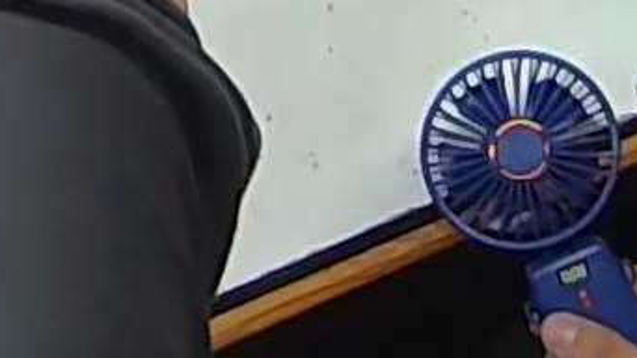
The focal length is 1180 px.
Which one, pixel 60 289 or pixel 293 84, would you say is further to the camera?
pixel 293 84

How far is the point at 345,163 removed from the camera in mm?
598

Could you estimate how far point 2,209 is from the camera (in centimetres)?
23.0

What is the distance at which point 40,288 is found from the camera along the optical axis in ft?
0.752

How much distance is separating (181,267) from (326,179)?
0.336m

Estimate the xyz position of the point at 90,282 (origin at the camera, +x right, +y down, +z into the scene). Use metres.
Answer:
(-0.045, 0.020, 0.237)

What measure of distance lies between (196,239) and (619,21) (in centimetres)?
37.6

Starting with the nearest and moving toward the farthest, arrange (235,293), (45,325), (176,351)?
(45,325) → (176,351) → (235,293)

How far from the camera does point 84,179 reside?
0.777ft

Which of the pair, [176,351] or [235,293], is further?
[235,293]

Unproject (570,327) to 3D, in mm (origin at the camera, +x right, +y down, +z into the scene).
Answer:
(110, 65, 507)

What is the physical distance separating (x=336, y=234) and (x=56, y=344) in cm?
36.8

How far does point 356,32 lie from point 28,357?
403mm

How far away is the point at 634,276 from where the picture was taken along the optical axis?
0.532 m

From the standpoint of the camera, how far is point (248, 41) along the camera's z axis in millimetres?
605

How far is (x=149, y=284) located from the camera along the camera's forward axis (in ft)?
0.827

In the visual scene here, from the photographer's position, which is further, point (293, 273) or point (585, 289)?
point (293, 273)

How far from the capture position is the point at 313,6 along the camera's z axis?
0.609 meters

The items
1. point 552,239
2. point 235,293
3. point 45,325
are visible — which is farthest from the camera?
point 235,293

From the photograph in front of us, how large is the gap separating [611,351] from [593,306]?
0.027 m

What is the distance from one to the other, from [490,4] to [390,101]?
7.2 centimetres

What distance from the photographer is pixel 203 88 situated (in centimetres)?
26.5

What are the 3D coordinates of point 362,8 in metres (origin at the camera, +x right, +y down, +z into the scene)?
(0.023, -0.087, 0.608)
